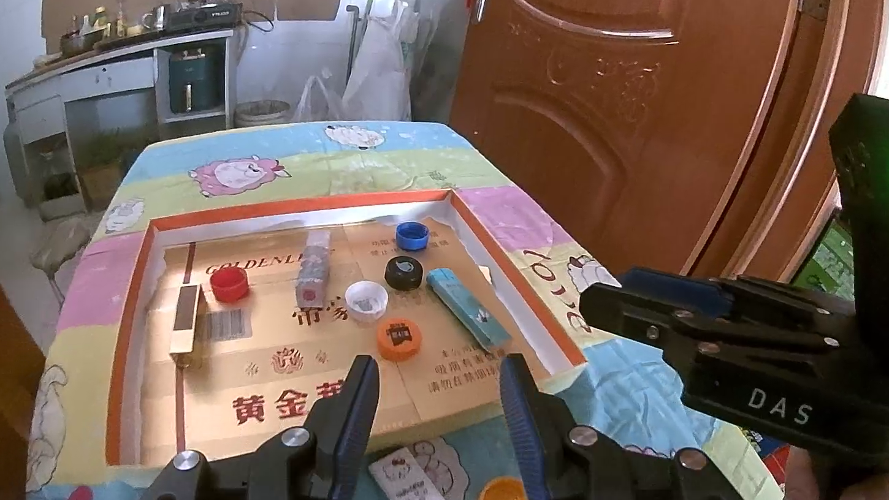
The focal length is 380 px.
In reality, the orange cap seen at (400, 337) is 29mm wide.
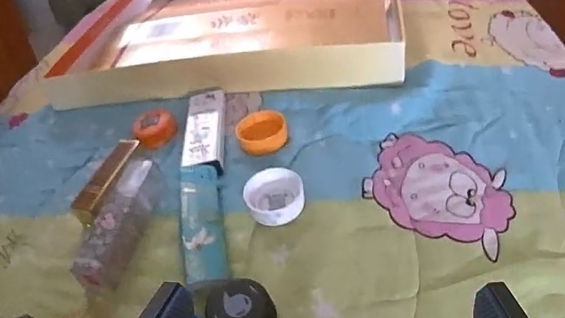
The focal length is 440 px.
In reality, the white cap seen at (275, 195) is 30mm wide.
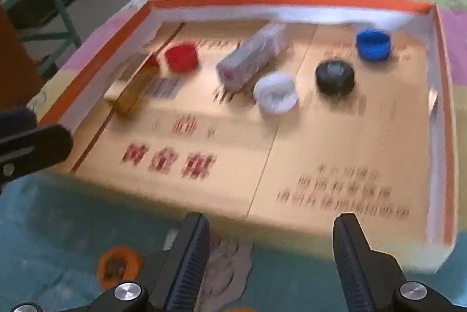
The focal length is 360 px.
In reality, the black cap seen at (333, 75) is 28mm wide.
